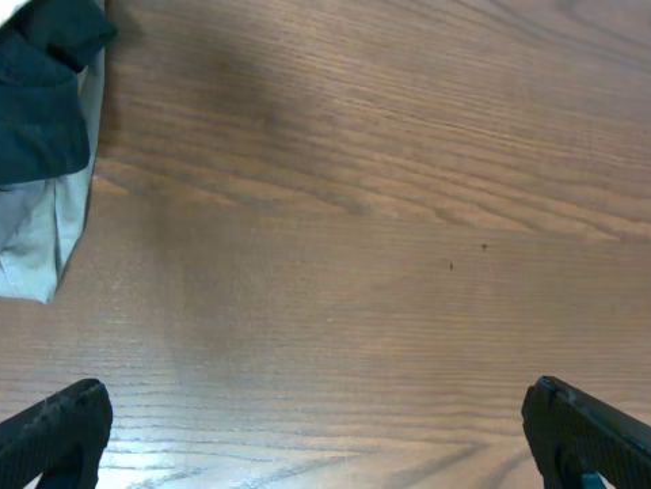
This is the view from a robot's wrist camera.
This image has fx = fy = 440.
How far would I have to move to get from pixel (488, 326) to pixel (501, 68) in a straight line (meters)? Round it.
0.25m
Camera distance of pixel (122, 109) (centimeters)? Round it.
31cm
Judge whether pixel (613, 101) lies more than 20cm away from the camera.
yes
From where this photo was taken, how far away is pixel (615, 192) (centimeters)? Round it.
45cm
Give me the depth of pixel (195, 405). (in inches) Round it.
12in
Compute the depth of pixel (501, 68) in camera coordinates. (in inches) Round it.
17in
